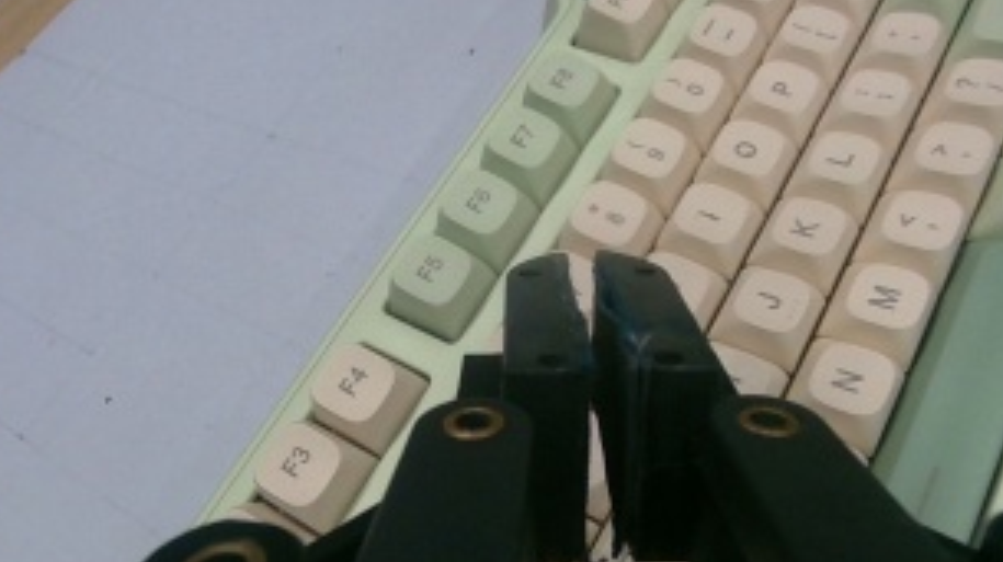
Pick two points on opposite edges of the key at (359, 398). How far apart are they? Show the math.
Actual span ≈ 1.7 cm
Edge pixels: (342, 431), (383, 356)
Span in the image = sqrt((383 - 342)^2 + (431 - 356)^2) = 85 px
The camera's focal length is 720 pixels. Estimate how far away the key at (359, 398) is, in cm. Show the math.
Distance = focal length * actual span / span in the image = 720 * 1.7 / 85 = 14.4 cm
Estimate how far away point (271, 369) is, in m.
0.196
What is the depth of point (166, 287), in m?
0.219
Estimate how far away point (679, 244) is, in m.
0.148
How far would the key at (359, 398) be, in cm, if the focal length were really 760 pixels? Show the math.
Distance = focal length * actual span / span in the image = 760 * 1.7 / 85 = 15.2 cm
